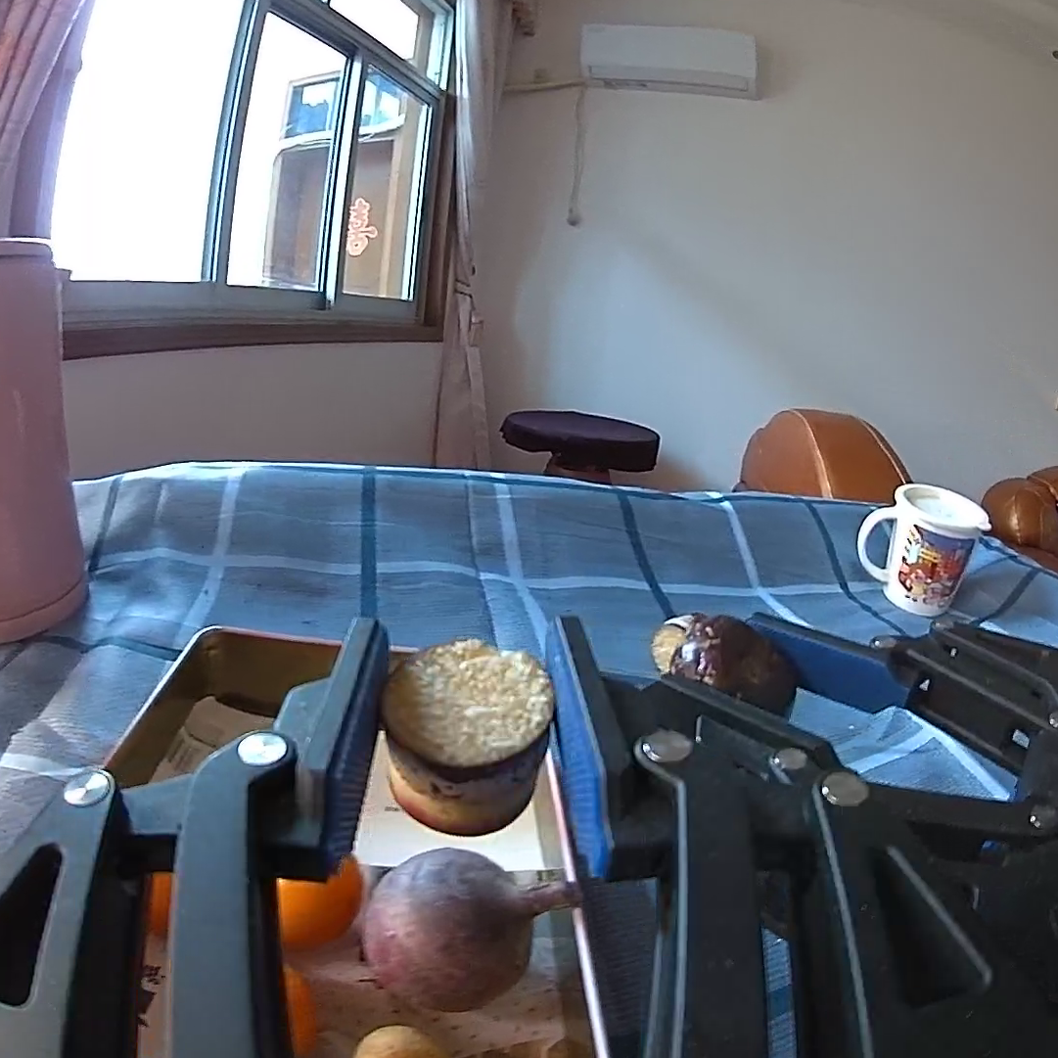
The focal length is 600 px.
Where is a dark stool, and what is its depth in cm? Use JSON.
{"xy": [588, 446], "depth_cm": 213.2}
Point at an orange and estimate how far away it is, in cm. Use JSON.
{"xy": [316, 910], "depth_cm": 13.6}
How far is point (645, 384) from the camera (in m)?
2.505
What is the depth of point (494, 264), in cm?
263.1
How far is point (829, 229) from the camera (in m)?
2.036
